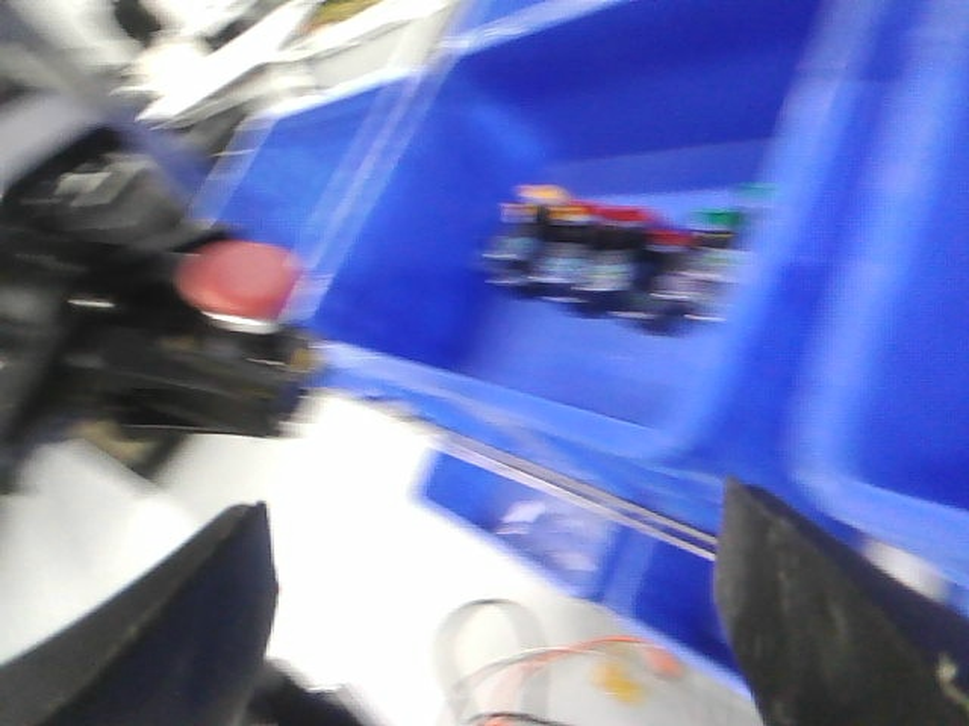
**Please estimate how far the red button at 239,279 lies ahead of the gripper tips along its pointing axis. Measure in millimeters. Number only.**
158

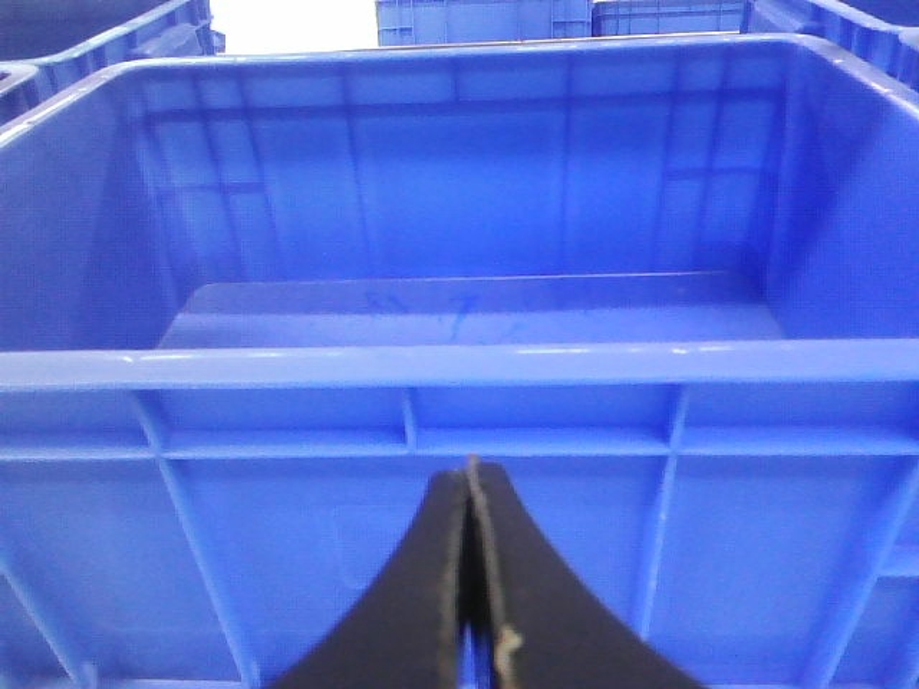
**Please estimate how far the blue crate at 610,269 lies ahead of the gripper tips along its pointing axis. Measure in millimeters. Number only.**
392

